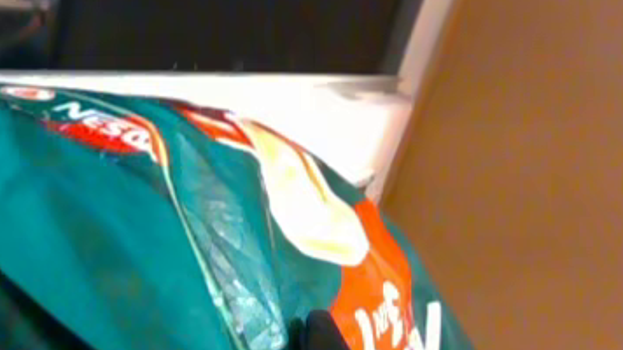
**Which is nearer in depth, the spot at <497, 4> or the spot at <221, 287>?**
the spot at <221, 287>

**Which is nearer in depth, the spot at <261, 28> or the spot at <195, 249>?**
the spot at <195, 249>

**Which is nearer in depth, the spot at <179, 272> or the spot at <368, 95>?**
the spot at <179, 272>

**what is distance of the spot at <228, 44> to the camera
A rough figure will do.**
60cm

